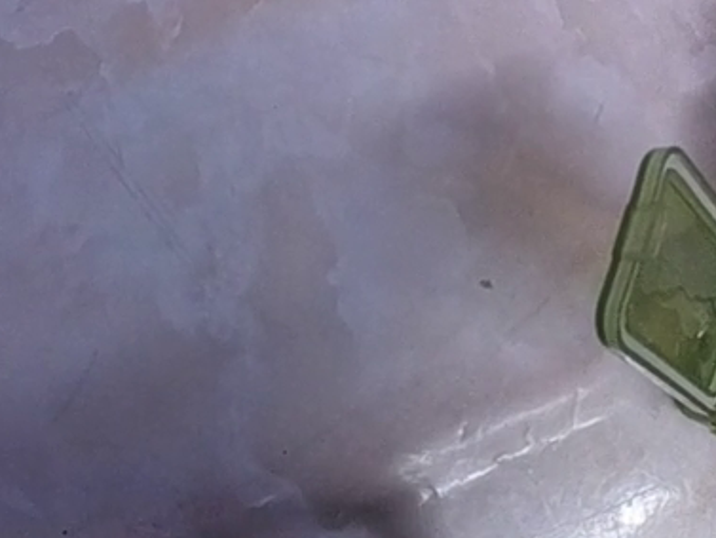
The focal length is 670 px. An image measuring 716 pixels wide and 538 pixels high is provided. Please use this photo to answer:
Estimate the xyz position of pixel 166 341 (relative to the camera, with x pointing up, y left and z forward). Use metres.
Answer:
(-0.011, 0.030, 0.100)

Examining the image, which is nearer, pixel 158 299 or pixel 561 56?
pixel 158 299

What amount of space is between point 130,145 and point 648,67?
0.337ft

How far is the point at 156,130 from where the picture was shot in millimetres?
104

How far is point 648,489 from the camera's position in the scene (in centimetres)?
11.7

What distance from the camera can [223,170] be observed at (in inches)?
4.15

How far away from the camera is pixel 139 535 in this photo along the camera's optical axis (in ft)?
0.315

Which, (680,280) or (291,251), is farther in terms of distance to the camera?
(291,251)

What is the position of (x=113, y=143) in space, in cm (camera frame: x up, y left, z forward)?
(2.0, 3.9, 10.2)

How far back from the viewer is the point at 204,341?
102 millimetres

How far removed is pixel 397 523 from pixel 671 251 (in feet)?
0.198

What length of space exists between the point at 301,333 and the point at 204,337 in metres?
0.015

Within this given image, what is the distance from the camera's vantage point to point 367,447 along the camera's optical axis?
0.106 metres

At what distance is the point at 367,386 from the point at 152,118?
2.19 inches

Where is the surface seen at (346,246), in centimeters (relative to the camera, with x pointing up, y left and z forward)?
(0.4, 0.2, 10.8)

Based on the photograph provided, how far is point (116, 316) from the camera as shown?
0.325 ft

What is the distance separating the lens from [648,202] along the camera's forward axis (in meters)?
0.081

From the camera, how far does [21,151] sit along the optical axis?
0.098 metres

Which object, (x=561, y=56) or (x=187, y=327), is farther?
(x=561, y=56)

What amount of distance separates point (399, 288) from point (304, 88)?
37 millimetres
